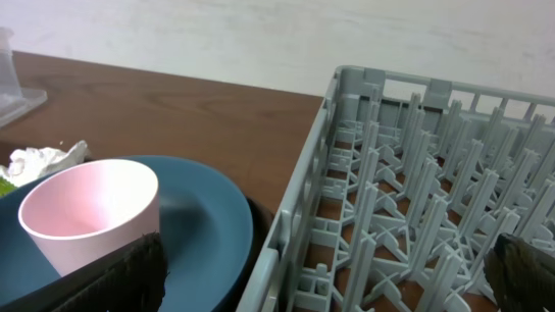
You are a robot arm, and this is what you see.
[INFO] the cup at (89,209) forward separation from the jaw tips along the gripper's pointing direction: 12.4 centimeters.
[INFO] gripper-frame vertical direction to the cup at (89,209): Down.
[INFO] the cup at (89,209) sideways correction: Left by 17.2 centimeters.
